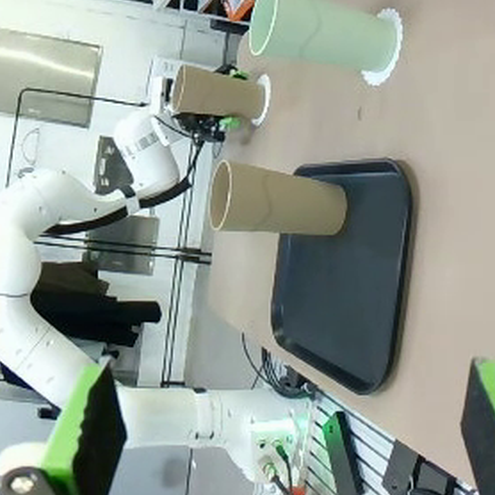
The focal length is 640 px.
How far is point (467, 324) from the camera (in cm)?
54.9
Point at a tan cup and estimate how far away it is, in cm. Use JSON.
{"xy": [251, 200], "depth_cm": 74.1}
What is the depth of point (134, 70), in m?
4.594
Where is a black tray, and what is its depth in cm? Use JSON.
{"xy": [339, 285], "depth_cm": 78.9}
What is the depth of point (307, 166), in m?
0.905
